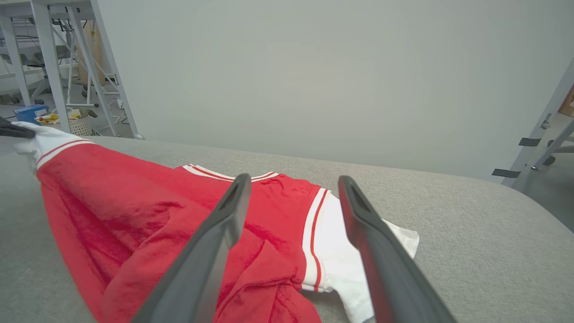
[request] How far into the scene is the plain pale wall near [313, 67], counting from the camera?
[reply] Somewhere near 21.6 inches.
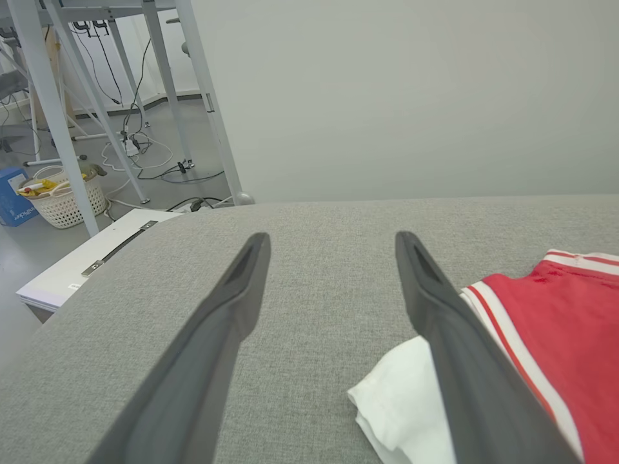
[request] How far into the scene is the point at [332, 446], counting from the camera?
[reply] Somewhere near 6.6 inches.
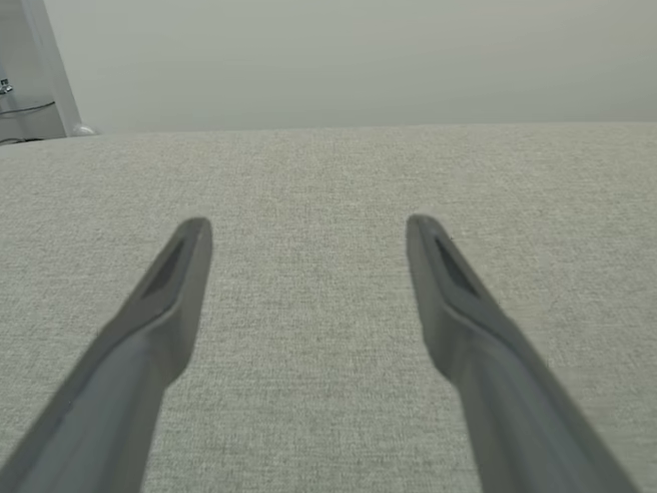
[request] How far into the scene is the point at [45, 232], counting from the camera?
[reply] Somewhere near 10.9 inches.
